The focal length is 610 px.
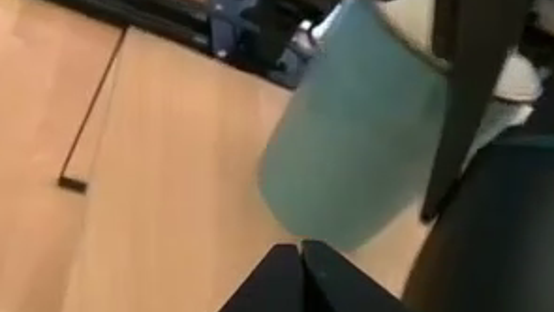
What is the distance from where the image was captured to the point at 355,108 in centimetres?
27.1

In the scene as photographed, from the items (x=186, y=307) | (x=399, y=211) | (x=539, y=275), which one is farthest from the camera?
(x=399, y=211)

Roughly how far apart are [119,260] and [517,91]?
6.77 inches

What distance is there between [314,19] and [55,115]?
0.298 metres

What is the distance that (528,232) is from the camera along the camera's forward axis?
15.8 centimetres

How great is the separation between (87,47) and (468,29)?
0.459m

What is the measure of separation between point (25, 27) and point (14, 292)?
293 mm

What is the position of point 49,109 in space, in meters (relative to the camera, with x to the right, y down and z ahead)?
(-0.190, -0.038, 0.497)

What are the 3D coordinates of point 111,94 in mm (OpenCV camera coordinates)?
(-88, -32, 318)

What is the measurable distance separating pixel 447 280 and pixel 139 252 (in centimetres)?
13.3

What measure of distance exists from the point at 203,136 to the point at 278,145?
0.044 metres

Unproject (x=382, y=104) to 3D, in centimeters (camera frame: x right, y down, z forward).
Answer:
(4.5, -2.2, 26.6)

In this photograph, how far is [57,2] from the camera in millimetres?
610

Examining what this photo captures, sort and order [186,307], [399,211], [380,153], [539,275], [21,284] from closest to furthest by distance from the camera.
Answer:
[539,275] → [186,307] → [380,153] → [399,211] → [21,284]

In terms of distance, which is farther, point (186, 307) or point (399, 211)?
point (399, 211)

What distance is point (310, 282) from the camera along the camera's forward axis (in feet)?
0.284

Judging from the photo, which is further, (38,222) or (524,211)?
(38,222)

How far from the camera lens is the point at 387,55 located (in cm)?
25.6

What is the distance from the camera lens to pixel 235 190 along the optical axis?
1.020 ft

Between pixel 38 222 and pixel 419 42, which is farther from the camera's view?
pixel 38 222

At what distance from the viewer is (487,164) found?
0.181 m

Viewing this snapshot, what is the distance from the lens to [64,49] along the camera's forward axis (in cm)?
56.4

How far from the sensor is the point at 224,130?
34.3cm
